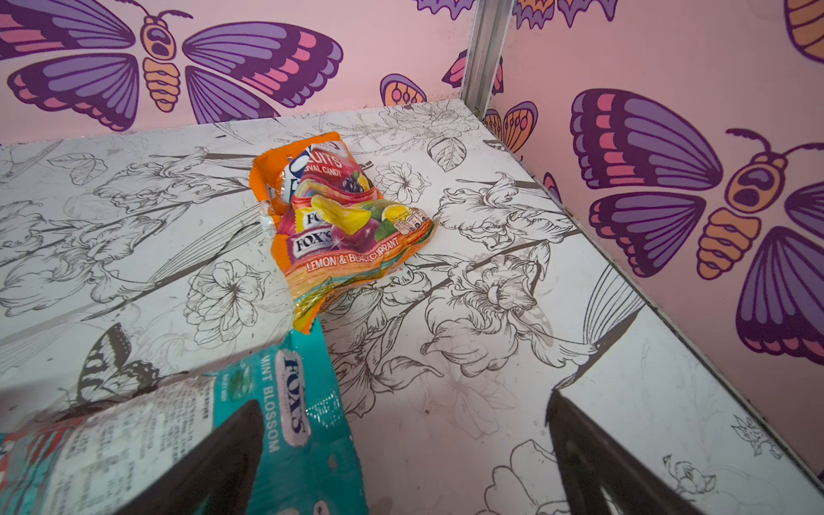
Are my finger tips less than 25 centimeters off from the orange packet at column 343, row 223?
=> Yes
